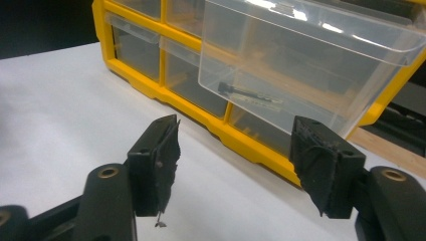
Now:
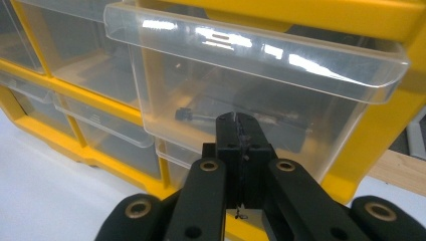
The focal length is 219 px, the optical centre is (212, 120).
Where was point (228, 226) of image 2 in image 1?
[271, 156]
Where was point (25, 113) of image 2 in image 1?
[115, 57]
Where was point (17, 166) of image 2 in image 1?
[107, 92]
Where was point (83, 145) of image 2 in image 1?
[162, 85]
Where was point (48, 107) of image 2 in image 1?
[143, 51]
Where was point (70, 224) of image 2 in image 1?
hidden
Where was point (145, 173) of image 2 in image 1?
[209, 111]
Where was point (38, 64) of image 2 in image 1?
[157, 12]
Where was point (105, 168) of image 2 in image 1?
[176, 105]
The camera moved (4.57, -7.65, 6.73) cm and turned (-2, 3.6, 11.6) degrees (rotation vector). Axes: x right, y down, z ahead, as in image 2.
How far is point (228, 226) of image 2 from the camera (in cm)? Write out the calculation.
In image 1: (271, 156)
Lens distortion: small
With the camera's turn undone = (271, 156) rotated by (2, -3.6, -11.6) degrees = (261, 137)
Shift in y = 137 - 226 = -89 px
Pixels from centre = 137 - 120 = 17 px
Depth = (focal length × move down - pixels from centre × move ahead) / shift = (219 × (-7.65) - 17 × 6.73) / (-89) = (-1675.35 - 114.41) / (-89) = -1789.76 / (-89) = 20.1 cm
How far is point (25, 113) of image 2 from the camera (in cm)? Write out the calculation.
In image 1: (115, 57)
Lens distortion: small
With the camera's turn undone = (115, 57) rotated by (2, -3.6, -11.6) degrees = (85, 70)
Shift in x = 85 - 25 = 60 px
Pixels from centre = 85 - 212 = -127 px
Depth = (focal length × move right - pixels from centre × move ahead) / shift = (219 × 4.57 - (-127) × 6.73) / 60 = (1000.83 - (-854.71)) / 60 = 1855.54 / 60 = 30.9 cm
